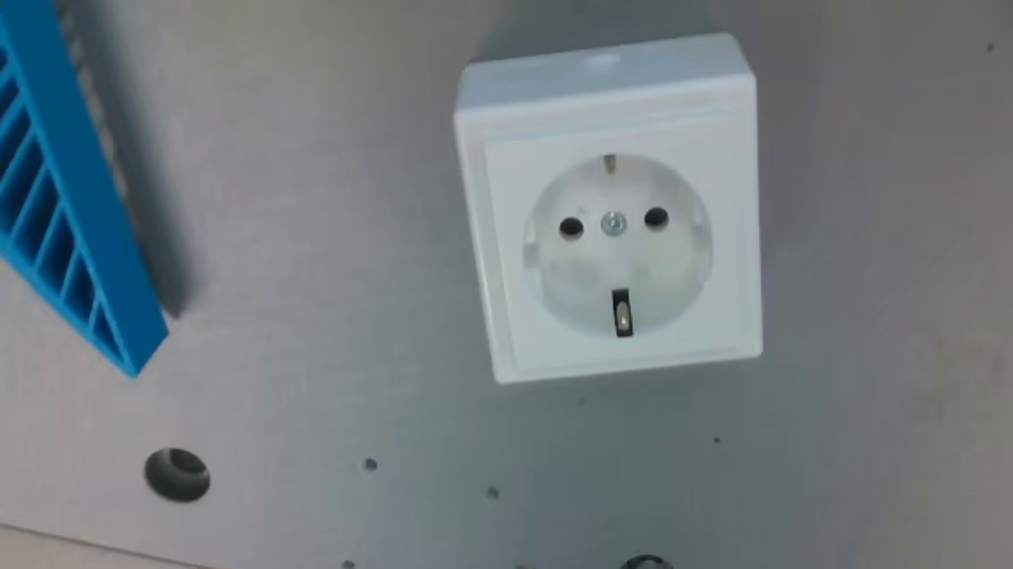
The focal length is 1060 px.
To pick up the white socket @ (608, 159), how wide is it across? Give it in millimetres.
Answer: Probably around 59 millimetres.
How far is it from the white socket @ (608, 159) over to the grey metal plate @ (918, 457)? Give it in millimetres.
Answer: It's about 142 millimetres.
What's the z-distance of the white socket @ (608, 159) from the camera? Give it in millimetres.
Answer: About 218 millimetres.
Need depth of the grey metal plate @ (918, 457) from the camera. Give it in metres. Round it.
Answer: Somewhere near 0.31 metres.
